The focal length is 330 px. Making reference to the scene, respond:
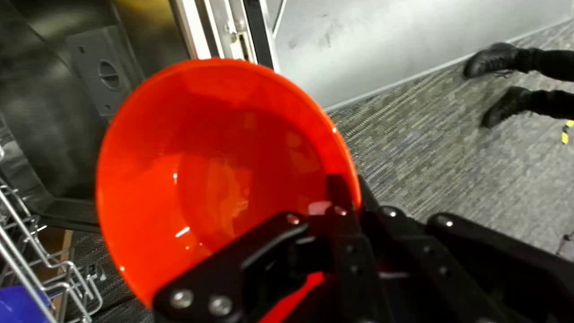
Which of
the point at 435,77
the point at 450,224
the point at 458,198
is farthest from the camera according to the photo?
the point at 458,198

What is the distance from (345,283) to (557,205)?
341.4 centimetres

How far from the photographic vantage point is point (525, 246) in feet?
0.35

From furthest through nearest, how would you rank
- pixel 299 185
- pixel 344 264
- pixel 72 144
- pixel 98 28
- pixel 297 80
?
pixel 297 80 → pixel 72 144 → pixel 98 28 → pixel 299 185 → pixel 344 264

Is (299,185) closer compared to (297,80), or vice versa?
(299,185)

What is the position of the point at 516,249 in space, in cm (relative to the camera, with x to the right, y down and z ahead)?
(7.2, 2.8, 10.4)

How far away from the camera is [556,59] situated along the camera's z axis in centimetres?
155.9

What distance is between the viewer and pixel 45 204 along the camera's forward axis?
26.60 inches

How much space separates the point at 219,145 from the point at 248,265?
0.380 feet

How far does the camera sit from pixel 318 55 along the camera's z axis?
1.18 m

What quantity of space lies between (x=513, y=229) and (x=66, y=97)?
280.4 cm

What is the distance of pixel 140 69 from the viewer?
37.2cm

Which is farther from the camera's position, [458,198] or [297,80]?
[458,198]

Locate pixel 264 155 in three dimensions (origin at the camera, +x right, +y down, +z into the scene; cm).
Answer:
(-1.4, -0.3, 19.4)

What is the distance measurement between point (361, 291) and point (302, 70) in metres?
1.15

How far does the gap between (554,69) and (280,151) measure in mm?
1930

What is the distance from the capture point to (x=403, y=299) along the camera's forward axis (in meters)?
0.09

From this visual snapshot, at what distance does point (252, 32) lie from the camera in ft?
1.12

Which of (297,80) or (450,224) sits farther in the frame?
(297,80)

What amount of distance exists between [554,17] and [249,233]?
243.0cm

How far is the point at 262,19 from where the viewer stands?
34.6 centimetres

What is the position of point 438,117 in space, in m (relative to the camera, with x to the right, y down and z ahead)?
(0.755, -0.220, 1.643)

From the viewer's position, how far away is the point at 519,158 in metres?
2.16
